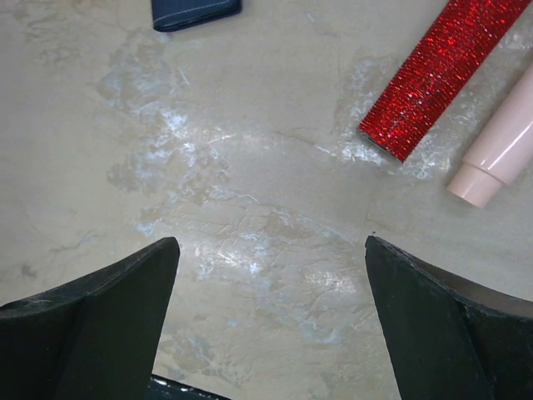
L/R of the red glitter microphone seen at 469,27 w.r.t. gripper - right
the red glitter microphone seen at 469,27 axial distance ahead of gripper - 4.5 inches
